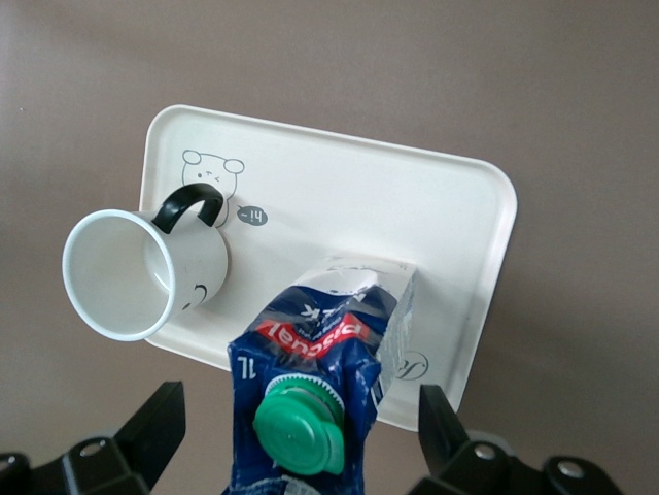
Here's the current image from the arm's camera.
What distance separates point column 95, row 53 from point column 386, row 224 (cm)? Digits only. 30.6
Quick one: depth of point column 527, row 289 (cm)? Digits only. 30.0
Length of the straight line joining point column 251, row 167 and point column 58, row 205 (cm)? Digits only. 21.4
